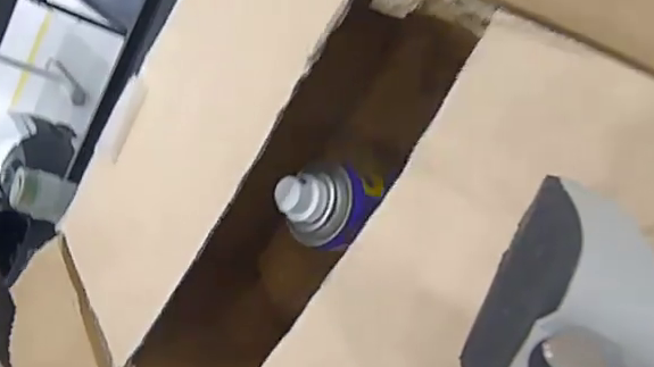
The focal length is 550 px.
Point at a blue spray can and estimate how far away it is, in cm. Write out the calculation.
Location: (325, 200)
Opposite edges: (297, 240), (349, 162)
Span in the image = √((349 − 297)² + (240 − 162)²) = 94 px
Physical span ≈ 4.5 cm
Depth = focal length × physical span / span in the image = 550 × 4.5 / 94 = 26.3 cm
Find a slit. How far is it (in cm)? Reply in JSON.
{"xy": [268, 300], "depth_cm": 39.6}
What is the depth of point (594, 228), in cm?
8.1
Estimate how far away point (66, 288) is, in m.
0.313
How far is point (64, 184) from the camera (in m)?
1.051
